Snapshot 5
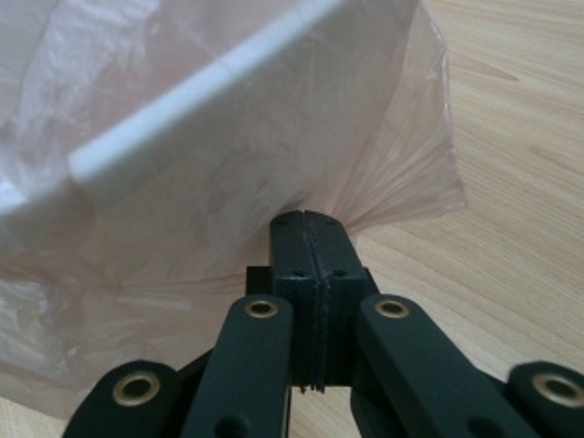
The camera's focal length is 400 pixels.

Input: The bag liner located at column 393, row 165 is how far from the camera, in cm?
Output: ~12.5 centimeters
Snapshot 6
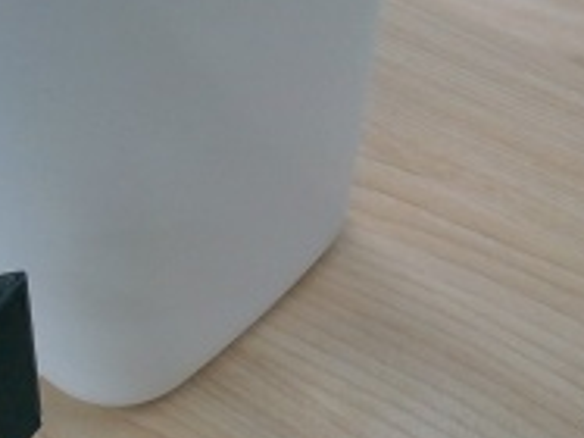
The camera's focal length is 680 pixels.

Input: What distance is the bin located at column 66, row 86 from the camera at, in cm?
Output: ~8.8 centimeters
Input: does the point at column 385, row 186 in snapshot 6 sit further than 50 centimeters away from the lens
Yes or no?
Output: no
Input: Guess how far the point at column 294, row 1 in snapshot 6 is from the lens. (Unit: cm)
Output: ~10.9 centimeters
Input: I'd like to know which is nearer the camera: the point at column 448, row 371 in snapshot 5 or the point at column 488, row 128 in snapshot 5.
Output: the point at column 448, row 371 in snapshot 5
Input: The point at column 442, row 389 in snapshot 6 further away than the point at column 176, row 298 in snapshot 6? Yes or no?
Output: yes
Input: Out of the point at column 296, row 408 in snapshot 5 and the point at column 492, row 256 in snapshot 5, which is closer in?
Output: the point at column 296, row 408 in snapshot 5
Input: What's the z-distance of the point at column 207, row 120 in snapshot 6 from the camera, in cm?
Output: ~11.4 centimeters
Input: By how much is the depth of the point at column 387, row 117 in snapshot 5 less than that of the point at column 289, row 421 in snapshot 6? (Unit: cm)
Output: 4.6 centimeters
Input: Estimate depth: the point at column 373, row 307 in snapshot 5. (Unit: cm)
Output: ~7.2 centimeters
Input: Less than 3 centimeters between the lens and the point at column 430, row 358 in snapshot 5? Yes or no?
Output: no
